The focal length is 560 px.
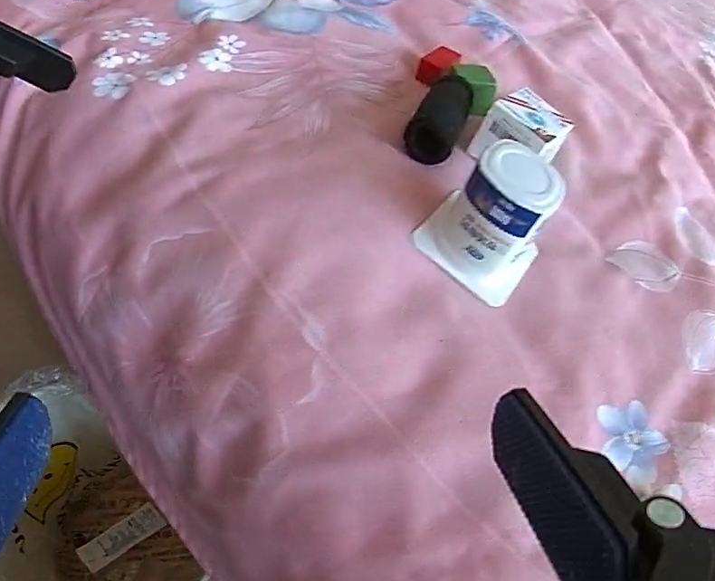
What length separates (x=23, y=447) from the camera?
0.300 feet

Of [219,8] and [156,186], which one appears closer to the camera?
[156,186]

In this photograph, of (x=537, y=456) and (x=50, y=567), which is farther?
(x=50, y=567)

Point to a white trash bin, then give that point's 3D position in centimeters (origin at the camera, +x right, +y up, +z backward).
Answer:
[86,549], at (-31.8, -32.9, -57.0)

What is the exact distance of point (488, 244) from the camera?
27.7cm

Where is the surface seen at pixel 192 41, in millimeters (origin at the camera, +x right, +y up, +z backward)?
(-123, 192, -382)

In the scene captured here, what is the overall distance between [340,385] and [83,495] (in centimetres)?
53.5

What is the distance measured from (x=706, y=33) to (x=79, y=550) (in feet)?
3.85

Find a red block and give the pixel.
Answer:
(439, 64)

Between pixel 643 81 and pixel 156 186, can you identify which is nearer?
pixel 156 186

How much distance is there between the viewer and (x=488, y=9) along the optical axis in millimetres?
508

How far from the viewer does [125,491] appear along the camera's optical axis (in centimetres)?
65.5

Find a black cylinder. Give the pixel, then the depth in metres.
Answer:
(439, 126), 0.325 metres

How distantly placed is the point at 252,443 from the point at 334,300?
0.258ft

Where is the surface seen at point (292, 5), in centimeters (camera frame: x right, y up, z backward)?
(-5.0, 24.5, -43.3)

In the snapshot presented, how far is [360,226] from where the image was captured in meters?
0.29

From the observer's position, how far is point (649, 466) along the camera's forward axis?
0.24m

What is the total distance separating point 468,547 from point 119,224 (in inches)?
9.65

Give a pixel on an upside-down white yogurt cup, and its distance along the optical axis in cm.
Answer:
(502,219), 26.1 cm

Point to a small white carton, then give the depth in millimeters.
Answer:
(532, 126), 324 millimeters

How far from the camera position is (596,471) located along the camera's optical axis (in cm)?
8.5

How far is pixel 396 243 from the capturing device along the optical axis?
0.29 m
